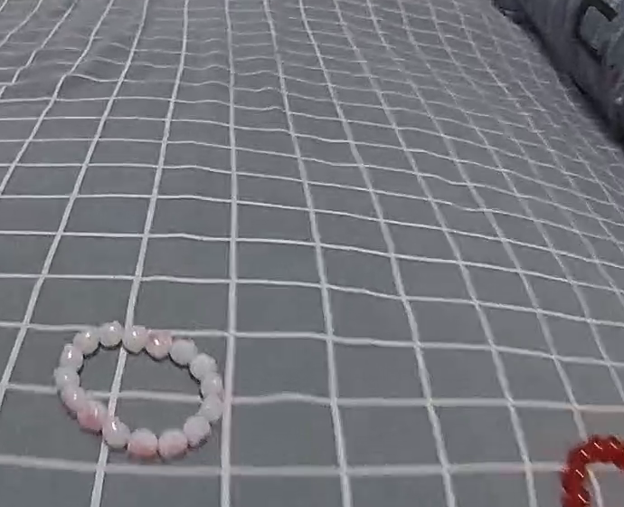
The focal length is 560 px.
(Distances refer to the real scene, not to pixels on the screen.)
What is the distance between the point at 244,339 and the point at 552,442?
0.557ft

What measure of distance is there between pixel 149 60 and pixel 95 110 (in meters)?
0.12

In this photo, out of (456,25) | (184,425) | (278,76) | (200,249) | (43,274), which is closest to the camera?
(184,425)

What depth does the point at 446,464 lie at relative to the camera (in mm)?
234

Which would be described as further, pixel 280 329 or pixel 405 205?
pixel 405 205

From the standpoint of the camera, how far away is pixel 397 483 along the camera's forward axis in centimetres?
22.0

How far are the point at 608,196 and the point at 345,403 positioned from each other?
17.58 inches

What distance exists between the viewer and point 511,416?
267 mm

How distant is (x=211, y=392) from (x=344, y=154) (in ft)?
0.85

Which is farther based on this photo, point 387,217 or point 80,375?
point 387,217

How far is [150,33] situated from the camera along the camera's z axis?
55.8 centimetres

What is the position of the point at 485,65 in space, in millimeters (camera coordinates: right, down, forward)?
(248, -263, 714)

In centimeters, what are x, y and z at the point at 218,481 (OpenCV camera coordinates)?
(-3.5, 8.8, 20.0)

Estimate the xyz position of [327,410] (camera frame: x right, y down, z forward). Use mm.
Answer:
(8, 69, 240)

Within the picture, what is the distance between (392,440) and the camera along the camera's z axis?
0.24 m

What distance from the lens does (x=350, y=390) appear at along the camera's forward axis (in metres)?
0.25

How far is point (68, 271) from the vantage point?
0.27 m

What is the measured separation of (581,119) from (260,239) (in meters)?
0.60

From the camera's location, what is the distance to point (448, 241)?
1.235ft

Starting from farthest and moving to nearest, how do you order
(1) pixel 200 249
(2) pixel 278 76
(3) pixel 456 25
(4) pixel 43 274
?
(3) pixel 456 25 → (2) pixel 278 76 → (1) pixel 200 249 → (4) pixel 43 274

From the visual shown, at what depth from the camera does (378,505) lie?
0.21 metres

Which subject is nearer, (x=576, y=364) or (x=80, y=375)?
(x=80, y=375)

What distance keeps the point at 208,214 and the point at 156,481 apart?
0.588 feet
